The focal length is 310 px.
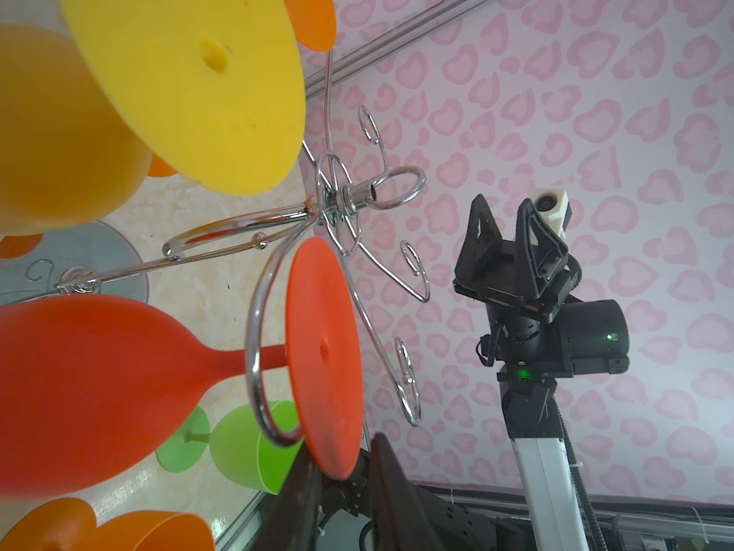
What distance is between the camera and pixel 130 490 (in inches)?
12.59

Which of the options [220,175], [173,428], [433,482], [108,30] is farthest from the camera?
[433,482]

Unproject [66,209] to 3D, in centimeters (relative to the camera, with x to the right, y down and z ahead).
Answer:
(-12.4, -2.6, 11.8)

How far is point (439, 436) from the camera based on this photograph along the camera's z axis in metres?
0.810

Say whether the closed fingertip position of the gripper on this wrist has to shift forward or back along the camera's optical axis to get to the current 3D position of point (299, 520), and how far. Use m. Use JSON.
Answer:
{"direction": "back", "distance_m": 0.032}

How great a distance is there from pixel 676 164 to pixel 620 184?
79 millimetres

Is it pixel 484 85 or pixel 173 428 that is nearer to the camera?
pixel 173 428

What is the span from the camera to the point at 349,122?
0.778m

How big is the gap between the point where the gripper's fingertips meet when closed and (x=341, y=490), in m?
0.471

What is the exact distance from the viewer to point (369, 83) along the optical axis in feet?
2.453

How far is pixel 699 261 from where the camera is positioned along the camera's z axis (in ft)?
1.983

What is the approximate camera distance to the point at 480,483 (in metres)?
0.788

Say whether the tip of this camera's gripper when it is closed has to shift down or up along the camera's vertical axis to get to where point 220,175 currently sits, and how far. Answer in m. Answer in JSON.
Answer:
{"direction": "up", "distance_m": 0.077}

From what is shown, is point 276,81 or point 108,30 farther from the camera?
point 276,81

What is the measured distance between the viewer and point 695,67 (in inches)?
22.29

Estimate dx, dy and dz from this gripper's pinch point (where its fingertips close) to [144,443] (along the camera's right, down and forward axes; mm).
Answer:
(-67, 2, 5)

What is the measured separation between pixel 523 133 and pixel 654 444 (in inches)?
25.01

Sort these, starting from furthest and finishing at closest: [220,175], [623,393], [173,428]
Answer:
[623,393] > [173,428] > [220,175]

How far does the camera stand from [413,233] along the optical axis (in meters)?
0.767

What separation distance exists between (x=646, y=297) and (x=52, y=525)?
0.920 meters

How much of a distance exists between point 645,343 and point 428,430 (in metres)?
0.491

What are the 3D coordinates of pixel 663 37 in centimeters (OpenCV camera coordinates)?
(50.6, -38.1, 57.2)

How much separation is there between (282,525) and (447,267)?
28.50 inches

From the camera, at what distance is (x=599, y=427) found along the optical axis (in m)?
0.686

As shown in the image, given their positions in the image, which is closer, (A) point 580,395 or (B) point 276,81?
(B) point 276,81

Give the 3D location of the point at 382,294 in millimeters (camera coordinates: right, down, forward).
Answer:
(36, 46, 814)

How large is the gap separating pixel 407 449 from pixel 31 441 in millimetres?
874
